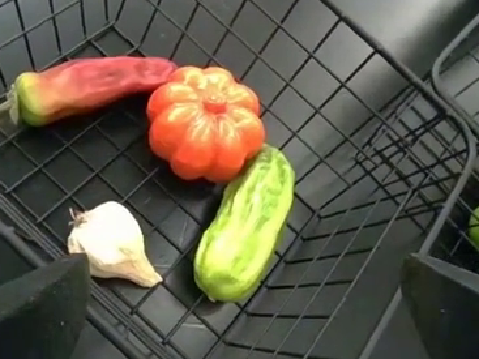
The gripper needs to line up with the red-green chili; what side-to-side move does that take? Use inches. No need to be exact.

left by 4

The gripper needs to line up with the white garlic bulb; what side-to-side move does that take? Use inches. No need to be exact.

left by 3

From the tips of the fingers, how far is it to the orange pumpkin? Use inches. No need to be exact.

7

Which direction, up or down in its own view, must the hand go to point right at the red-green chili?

up

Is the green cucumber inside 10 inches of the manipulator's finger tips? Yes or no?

yes

